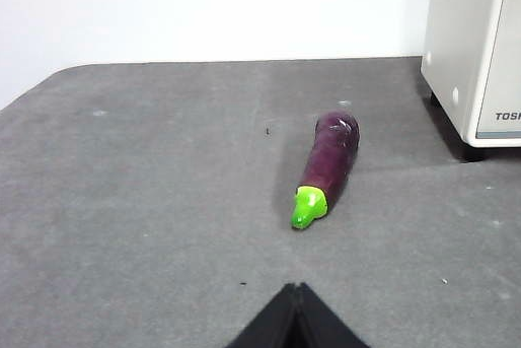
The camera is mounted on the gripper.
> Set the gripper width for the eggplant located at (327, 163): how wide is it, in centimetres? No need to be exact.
approximately 4 cm
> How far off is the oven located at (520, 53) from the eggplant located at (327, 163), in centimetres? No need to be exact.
approximately 17 cm
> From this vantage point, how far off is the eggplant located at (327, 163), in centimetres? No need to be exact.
approximately 39 cm
